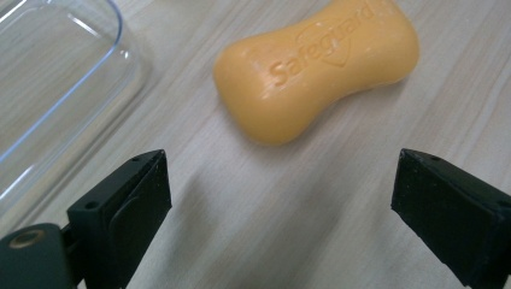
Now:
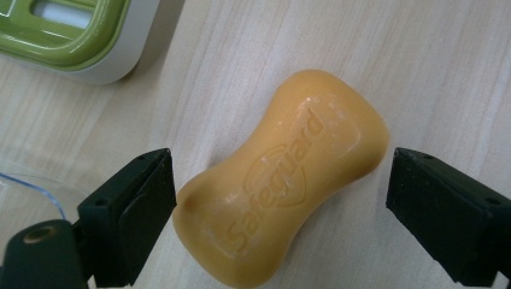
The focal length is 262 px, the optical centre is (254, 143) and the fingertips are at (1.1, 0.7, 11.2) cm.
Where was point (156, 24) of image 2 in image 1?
out of view
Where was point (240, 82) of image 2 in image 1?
out of view
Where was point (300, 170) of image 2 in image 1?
[347, 40]
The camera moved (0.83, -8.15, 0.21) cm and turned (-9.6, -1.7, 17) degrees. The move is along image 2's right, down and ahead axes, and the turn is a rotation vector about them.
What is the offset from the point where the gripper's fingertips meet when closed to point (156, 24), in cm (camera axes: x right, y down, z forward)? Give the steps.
Match in image 1: out of view, so can't triangulate
Depth ≈ 13.7 cm
Right of the camera = (x − centre x) × depth / focal length = (156 − 254) × 13.7 / 262 = -5.1 cm
Down from the camera = (y − centre y) × depth / focal length = (24 − 143) × 13.7 / 262 = -6.2 cm
From the fingertips = (right, down, depth) − fingertips = (-5.1, -6.2, 13.7) − (1.1, 0.7, 11.2) = (-6.2, -6.9, 2.5) cm
Would the fingertips close on that exact spot? no
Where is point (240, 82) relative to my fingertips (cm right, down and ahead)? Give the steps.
Match in image 1: out of view, so can't triangulate
Depth ≈ 13.0 cm
Right of the camera = (x − centre x) × depth / focal length = (240 − 254) × 13.0 / 262 = -0.7 cm
Down from the camera = (y − centre y) × depth / focal length = (82 − 143) × 13.0 / 262 = -3.0 cm
From the fingertips = (right, down, depth) − fingertips = (-0.7, -3.0, 13.0) − (1.1, 0.7, 11.2) = (-1.8, -3.7, 1.8) cm
Would the fingertips close on that exact spot? no
